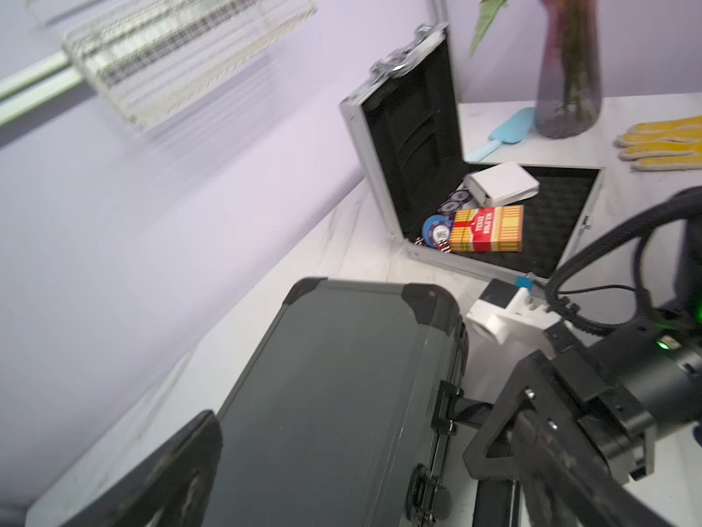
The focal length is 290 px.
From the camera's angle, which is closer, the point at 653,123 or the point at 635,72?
the point at 653,123

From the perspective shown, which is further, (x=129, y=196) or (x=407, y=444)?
(x=129, y=196)

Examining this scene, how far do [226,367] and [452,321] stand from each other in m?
0.384

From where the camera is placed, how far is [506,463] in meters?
0.183

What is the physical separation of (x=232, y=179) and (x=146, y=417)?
0.392 metres

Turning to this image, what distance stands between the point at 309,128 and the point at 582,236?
0.507 meters

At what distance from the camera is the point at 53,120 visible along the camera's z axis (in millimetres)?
410

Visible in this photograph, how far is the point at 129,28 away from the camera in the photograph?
386mm

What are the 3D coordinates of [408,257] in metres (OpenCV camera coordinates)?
(0.095, -0.010, 0.474)

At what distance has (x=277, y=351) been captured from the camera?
325mm

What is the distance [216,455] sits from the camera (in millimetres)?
97

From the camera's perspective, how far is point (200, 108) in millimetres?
493

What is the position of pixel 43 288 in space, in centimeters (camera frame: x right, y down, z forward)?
(-44.2, 3.4, 46.1)

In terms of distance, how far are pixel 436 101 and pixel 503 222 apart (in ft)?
0.641

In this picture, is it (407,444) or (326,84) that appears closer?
(407,444)

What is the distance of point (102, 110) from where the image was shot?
432 millimetres

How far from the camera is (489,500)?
186mm

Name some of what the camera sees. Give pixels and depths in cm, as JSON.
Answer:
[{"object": "black handle", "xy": [463, 406], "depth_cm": 23.0}]
